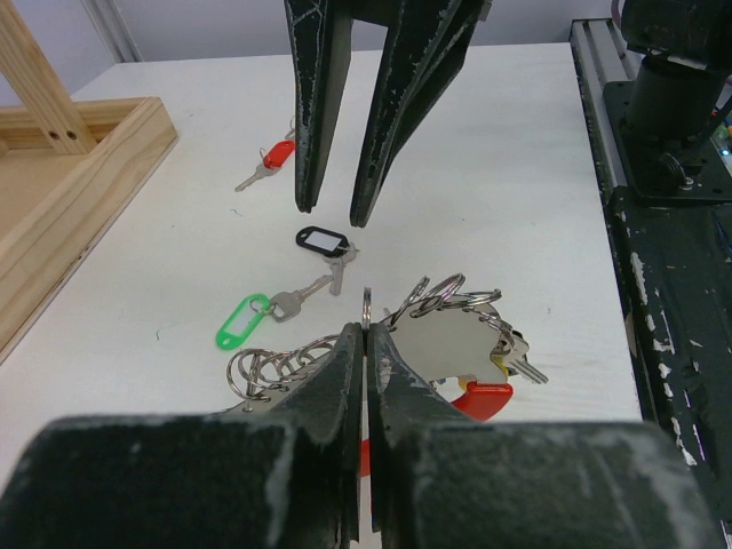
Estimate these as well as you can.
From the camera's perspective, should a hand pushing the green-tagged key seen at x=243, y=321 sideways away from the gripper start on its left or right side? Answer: Right
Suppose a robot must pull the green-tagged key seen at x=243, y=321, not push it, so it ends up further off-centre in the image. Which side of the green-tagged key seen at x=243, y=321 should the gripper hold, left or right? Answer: Left
